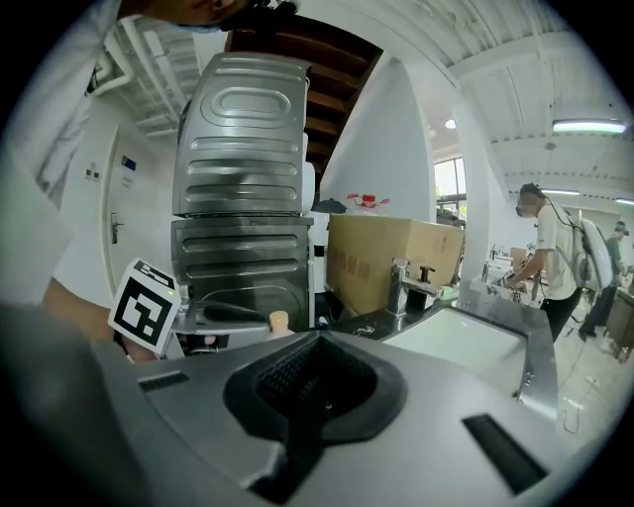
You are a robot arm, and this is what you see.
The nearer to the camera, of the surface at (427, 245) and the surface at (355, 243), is the surface at (427, 245).
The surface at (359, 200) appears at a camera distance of 74.2 cm.
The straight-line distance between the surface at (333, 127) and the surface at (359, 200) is 134.6 cm.
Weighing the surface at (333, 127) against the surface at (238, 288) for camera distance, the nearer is the surface at (238, 288).
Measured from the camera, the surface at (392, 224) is 47.6 cm away.
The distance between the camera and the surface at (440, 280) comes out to 58.6 cm.
